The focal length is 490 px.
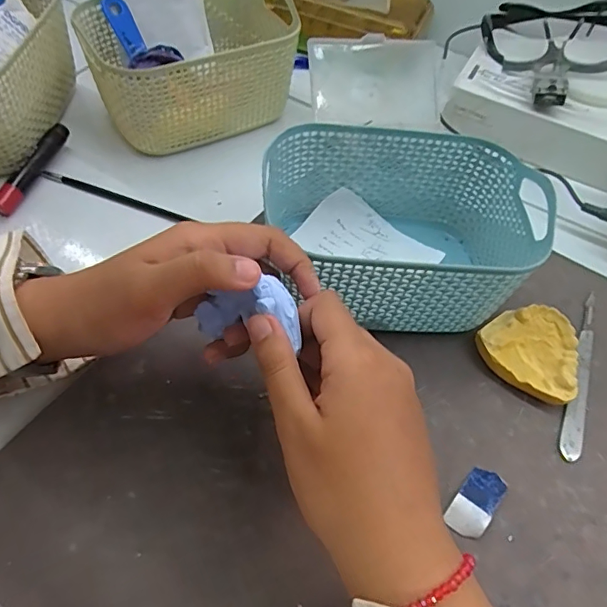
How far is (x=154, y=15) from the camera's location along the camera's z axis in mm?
415

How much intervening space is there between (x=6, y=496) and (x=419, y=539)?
8.21 inches

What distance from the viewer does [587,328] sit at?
1.143ft

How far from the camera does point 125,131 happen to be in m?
0.40

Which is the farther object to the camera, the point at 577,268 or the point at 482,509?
the point at 577,268

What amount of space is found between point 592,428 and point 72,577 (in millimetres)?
305

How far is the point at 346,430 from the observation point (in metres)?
0.20

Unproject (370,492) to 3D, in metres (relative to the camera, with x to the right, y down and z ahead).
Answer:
(0.026, 0.073, 0.189)

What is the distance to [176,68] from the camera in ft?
1.15

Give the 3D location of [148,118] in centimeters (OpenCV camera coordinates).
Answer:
(-12.0, -14.3, 38.0)

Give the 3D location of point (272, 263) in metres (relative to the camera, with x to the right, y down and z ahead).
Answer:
(-0.016, -0.020, 0.253)

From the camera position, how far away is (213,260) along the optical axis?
0.686 feet

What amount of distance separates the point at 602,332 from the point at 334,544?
0.26m

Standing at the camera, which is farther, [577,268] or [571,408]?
[577,268]

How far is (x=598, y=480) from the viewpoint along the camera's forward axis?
0.941ft

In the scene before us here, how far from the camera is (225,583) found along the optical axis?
245mm

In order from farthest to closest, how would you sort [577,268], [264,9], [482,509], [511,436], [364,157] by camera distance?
[264,9] > [577,268] > [364,157] > [511,436] > [482,509]

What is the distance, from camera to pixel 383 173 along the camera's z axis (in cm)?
35.4

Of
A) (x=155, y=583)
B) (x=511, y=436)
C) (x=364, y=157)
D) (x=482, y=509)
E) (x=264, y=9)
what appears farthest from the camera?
(x=264, y=9)

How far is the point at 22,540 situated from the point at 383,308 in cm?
22.8

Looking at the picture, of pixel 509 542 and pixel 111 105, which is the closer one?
pixel 509 542

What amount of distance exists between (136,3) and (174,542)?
0.40m

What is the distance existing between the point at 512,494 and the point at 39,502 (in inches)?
10.11
